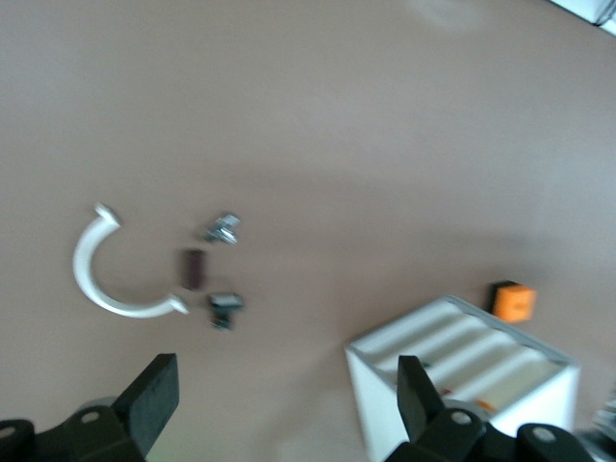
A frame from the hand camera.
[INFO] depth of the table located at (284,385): 29.2 inches.
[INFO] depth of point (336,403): 32.1 inches.
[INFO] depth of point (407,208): 29.4 inches.
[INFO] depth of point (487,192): 32.5 inches.
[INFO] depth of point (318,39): 22.9 inches.
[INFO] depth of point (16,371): 21.2 inches.
